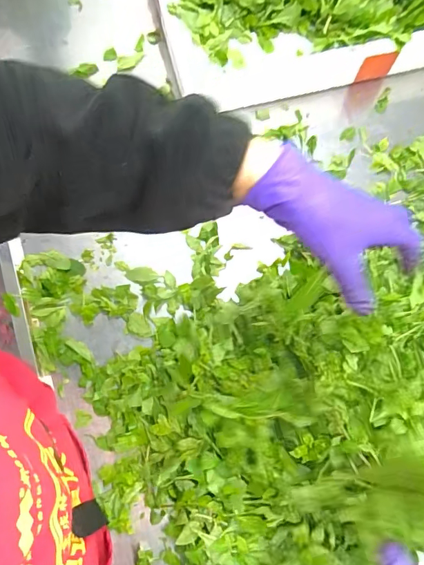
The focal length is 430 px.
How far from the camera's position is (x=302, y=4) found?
0.681m

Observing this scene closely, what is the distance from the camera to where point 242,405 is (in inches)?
17.12

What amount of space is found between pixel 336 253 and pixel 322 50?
1.494 ft

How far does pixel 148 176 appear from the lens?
0.309 meters

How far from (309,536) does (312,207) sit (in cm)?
32.8

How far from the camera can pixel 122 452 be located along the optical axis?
513 millimetres

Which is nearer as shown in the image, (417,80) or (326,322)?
(326,322)

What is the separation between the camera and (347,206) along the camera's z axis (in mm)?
337

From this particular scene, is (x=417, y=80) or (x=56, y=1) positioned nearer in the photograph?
(x=417, y=80)

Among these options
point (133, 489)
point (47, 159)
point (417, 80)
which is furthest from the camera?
point (417, 80)

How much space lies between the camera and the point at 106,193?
1.035ft

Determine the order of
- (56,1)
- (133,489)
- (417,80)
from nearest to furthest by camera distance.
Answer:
(133,489), (417,80), (56,1)

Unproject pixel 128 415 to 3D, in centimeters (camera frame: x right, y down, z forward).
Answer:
(-10.7, 17.4, 51.5)

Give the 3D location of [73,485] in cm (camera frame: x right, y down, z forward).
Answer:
(-14.0, 20.7, 39.6)

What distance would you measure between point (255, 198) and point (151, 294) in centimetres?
28.2

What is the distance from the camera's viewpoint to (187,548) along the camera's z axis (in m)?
0.452

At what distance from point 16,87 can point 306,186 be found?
20.1cm

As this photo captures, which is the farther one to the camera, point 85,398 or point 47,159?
point 85,398

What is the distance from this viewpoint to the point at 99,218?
340 millimetres

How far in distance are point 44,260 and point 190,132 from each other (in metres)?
0.370

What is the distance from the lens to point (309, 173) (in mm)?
319

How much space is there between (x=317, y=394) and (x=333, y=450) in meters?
0.060

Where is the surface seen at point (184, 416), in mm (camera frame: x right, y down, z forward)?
(-36, 164, 487)
